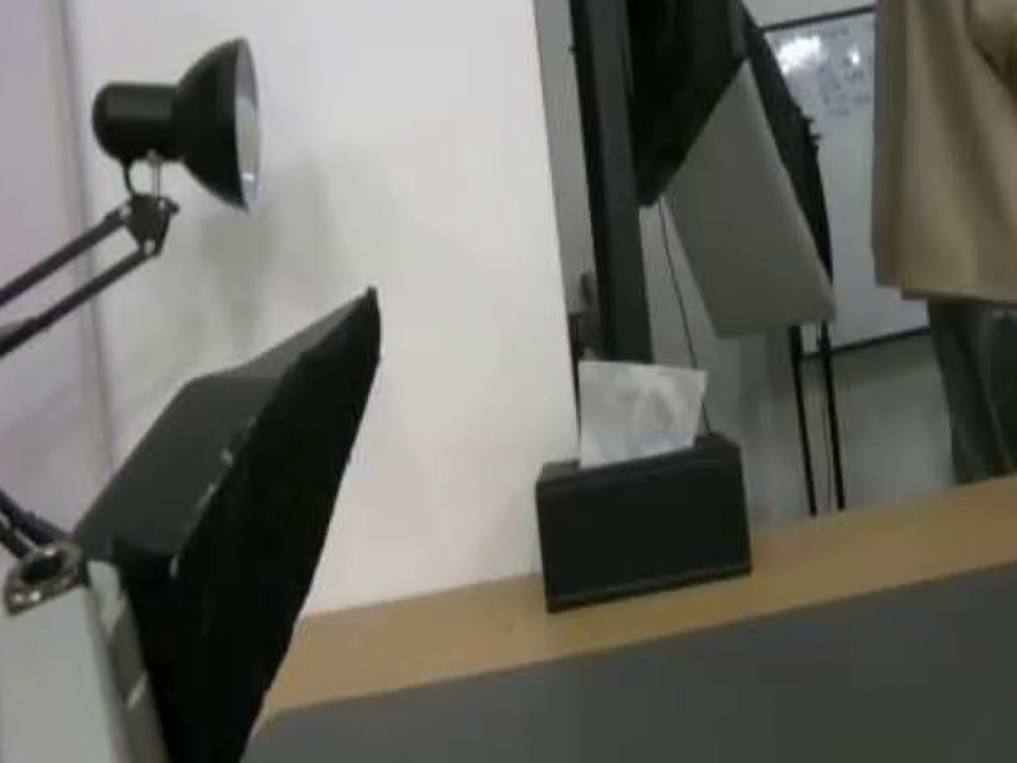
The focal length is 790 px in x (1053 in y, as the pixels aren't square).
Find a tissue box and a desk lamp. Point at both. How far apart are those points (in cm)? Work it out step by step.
Tissue box: at (644, 539), depth ~ 73.7 cm
Desk lamp: at (178, 121), depth ~ 71.6 cm
Gap across the image ~ 52.0 cm
Depth gap = 73.7 - 71.6 = 2.1 cm
Distance = sqrt(gap across the image**2 + depth gap**2) = sqrt(52.0**2 + 2.1**2) = 52.0 cm
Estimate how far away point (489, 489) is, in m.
0.903
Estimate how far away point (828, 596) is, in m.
0.664
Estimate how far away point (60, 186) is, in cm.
86.8
